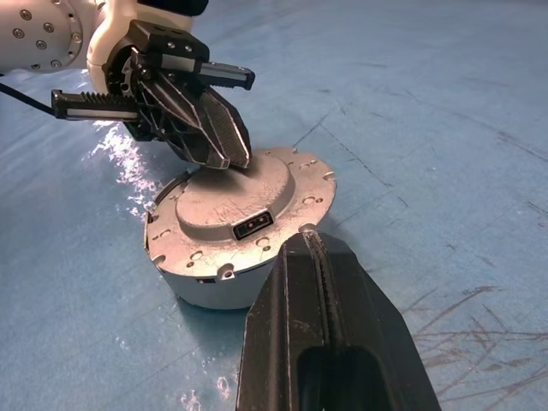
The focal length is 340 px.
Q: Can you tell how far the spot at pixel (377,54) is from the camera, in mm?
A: 355 millimetres
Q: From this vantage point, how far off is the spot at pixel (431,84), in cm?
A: 28.6 centimetres
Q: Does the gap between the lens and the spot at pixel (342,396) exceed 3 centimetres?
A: Yep
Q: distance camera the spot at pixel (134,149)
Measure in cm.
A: 30.7 centimetres
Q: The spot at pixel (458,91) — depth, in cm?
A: 27.0 centimetres
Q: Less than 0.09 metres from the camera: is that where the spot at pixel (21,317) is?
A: Nope
